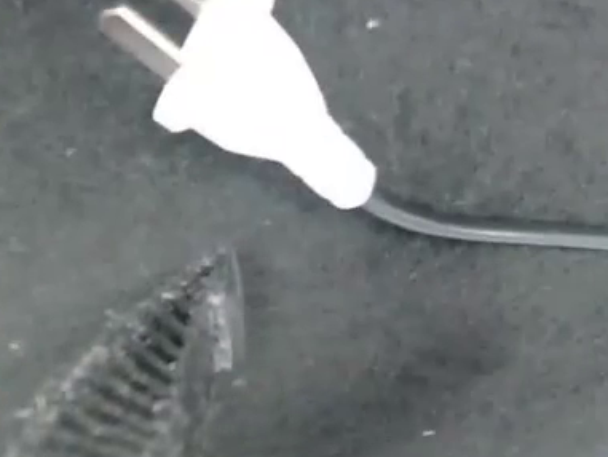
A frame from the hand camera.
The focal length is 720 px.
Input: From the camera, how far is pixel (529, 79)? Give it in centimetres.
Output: The camera sees pixel (529, 79) at a depth of 13.1 cm.
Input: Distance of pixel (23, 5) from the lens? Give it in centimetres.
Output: The camera is separated from pixel (23, 5) by 10.5 cm.
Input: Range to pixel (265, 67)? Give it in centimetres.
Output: From the lens, pixel (265, 67) is about 11.6 cm away.
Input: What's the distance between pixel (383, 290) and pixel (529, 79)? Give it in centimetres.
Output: The straight-line distance between pixel (383, 290) and pixel (529, 79) is 4.8 cm.
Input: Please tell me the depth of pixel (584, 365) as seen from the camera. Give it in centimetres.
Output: From where the picture was taken, pixel (584, 365) is about 16.2 cm away.
